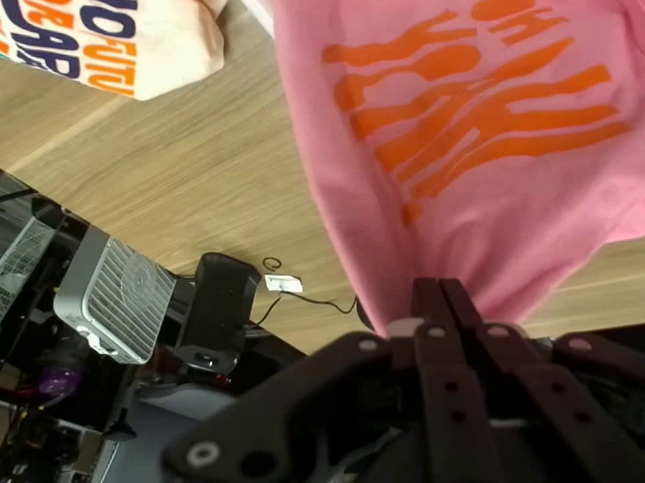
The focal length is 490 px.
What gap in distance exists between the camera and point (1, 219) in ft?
8.52

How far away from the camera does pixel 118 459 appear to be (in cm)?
289.6

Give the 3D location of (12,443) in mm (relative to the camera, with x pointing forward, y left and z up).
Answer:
(2728, 1653, -1081)

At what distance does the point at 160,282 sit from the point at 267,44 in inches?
79.06

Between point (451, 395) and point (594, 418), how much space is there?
2.5 centimetres

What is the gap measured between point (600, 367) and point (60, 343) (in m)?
3.06

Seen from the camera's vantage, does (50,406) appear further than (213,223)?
Yes

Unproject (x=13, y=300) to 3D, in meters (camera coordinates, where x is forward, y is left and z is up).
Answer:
(2.270, 1.368, -0.262)

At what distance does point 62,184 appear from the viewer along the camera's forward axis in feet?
2.42

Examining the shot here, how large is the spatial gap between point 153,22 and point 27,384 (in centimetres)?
276.9

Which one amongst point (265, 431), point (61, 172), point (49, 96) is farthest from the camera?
point (61, 172)

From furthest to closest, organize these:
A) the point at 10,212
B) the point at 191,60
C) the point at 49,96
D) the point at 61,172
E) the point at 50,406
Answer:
the point at 50,406 > the point at 10,212 > the point at 61,172 > the point at 49,96 > the point at 191,60

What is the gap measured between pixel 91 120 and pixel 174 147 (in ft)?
0.32

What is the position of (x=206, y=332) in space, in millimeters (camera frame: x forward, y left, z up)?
(796, 184, -145)

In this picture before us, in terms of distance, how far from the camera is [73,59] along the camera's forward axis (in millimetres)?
459

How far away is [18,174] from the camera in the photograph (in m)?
0.73

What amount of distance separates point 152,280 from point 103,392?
3.554 ft

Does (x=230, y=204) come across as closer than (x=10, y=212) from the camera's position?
Yes

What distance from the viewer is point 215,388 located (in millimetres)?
2650

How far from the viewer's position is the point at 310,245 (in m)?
0.79

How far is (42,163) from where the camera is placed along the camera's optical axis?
2.303 ft

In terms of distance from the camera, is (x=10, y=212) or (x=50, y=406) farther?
(x=50, y=406)

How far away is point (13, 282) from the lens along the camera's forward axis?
91.29 inches
